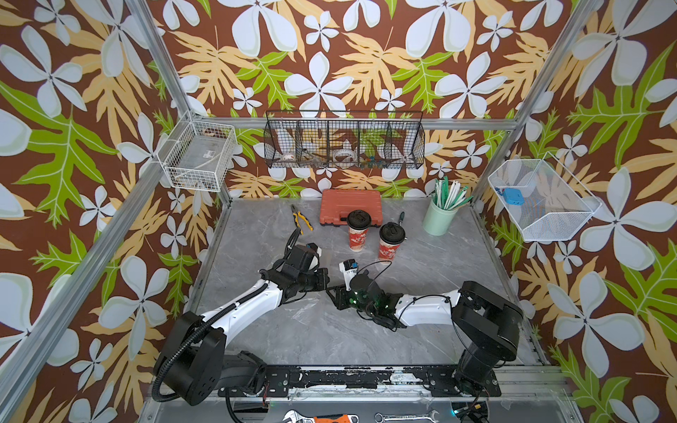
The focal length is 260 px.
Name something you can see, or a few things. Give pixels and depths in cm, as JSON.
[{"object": "white green straws bundle", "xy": [447, 194], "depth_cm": 102.4}, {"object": "white wire basket", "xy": [197, 155], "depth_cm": 87.1}, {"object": "black base rail", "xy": [292, 380], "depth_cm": 76.2}, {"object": "black wire basket", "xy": [299, 138], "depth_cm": 98.2}, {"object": "white mesh basket", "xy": [555, 206], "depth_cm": 79.3}, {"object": "blue object in basket", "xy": [511, 196], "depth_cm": 87.2}]
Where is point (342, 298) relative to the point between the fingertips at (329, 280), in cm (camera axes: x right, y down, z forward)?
4.2, 3.4, -10.1
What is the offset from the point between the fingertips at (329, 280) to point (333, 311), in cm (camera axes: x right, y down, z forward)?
1.4, 11.5, 2.6
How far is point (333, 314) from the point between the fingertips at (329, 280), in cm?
12.5
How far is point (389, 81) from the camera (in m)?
0.852
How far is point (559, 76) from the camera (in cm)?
80.3
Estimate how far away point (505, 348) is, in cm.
44.8
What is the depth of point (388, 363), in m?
0.795
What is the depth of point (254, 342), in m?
0.835
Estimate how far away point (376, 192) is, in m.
1.181
